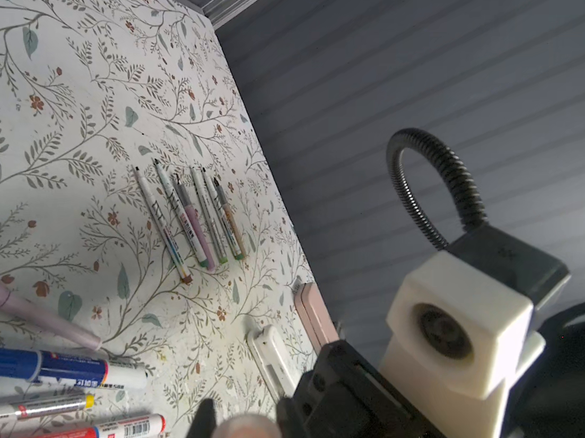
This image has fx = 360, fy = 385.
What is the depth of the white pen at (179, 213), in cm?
41.4
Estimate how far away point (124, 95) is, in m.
0.421
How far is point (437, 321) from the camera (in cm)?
11.6
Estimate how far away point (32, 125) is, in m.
0.299
